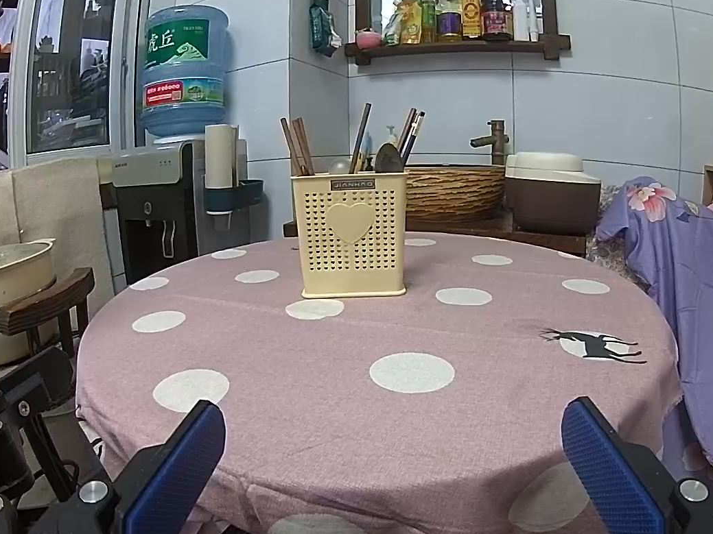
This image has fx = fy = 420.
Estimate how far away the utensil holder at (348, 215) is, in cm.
52.8
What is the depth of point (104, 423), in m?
0.272
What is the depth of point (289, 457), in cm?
24.7
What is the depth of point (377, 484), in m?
0.226
